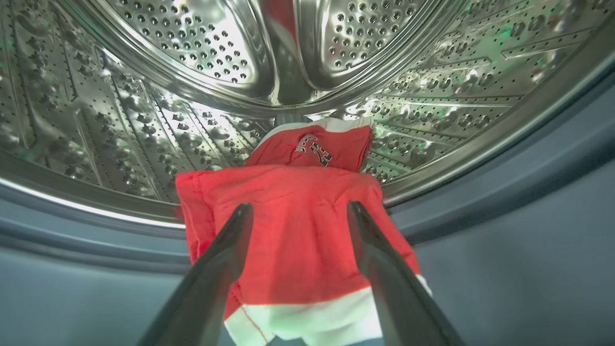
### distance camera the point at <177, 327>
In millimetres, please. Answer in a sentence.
Relative to the camera, the point at <177, 327> sits at a depth of 55 millimetres.

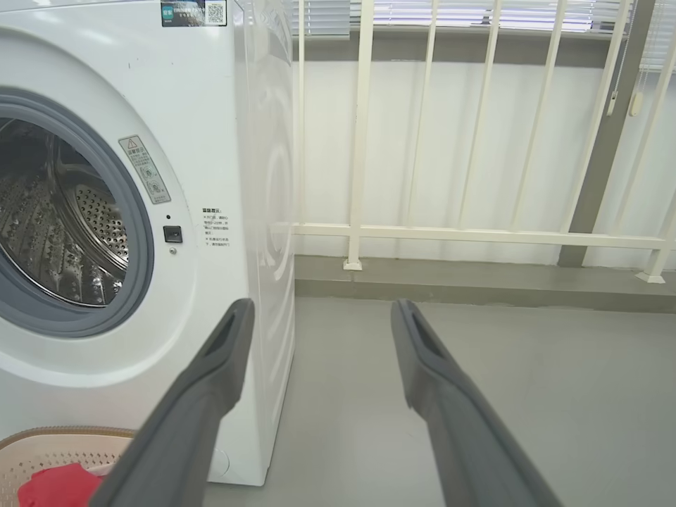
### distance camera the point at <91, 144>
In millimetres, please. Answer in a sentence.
Relative to the camera, the point at <91, 144> sits at a depth of 366 millimetres.

